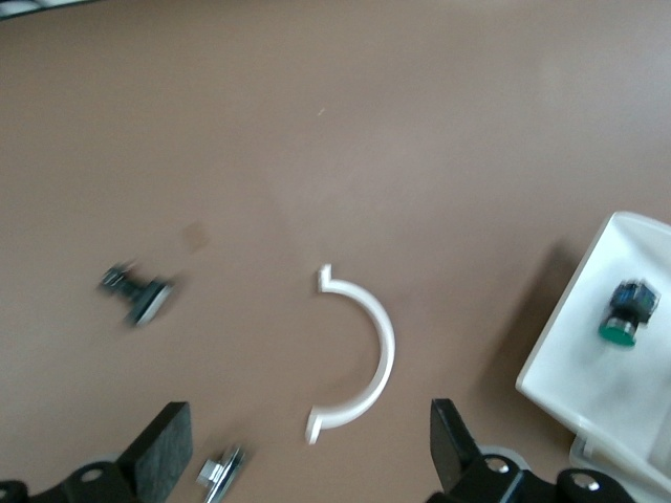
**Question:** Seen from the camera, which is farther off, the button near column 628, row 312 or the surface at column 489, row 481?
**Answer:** the button near column 628, row 312

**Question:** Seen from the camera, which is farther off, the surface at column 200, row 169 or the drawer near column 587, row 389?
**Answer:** the drawer near column 587, row 389

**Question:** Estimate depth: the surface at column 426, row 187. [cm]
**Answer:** approximately 53.5cm

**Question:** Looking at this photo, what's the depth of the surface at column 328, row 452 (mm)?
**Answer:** approximately 476mm

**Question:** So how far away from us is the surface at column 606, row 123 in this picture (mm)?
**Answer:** approximately 618mm

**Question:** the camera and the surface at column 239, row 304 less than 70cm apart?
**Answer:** yes

